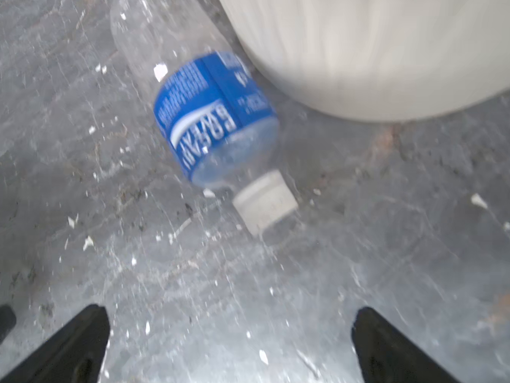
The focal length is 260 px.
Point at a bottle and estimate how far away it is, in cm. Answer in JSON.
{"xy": [217, 121], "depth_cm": 12.3}
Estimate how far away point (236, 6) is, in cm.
11.3
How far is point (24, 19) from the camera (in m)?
0.27
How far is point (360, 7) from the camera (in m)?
0.07
